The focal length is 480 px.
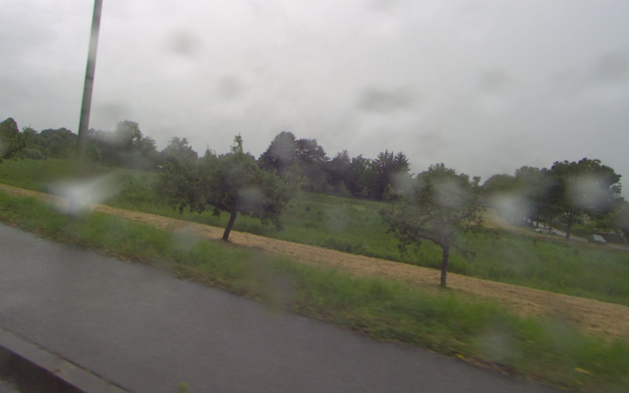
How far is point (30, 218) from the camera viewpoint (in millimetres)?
7502

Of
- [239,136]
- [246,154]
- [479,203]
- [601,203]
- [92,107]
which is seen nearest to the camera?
[92,107]

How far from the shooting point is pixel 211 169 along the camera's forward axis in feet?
64.1

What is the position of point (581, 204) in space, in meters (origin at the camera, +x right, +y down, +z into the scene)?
(38.42, 1.00, 70.63)

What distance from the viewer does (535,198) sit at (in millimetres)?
77138

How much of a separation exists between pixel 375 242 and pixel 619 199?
194ft

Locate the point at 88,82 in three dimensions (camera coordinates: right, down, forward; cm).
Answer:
(-344, -167, 704)

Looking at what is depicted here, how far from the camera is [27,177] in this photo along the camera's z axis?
5332 centimetres

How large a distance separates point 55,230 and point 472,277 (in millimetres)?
23468

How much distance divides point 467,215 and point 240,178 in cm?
943

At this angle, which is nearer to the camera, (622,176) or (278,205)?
(278,205)

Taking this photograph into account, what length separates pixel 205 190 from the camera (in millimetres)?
20744

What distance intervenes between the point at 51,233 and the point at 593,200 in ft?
257

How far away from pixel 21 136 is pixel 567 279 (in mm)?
36913

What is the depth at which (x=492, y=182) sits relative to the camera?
54.5ft

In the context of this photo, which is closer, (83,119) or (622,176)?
(83,119)

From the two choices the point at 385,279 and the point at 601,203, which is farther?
the point at 601,203

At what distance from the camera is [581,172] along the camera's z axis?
244ft

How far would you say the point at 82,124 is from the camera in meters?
7.04

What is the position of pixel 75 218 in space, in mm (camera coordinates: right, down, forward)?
(-3605, 319, 7025)

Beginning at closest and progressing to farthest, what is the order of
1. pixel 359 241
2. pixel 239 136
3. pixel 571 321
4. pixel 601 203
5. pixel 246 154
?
pixel 571 321 → pixel 239 136 → pixel 246 154 → pixel 359 241 → pixel 601 203

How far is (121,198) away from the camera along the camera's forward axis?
47.6 meters

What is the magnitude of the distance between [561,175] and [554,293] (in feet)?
194
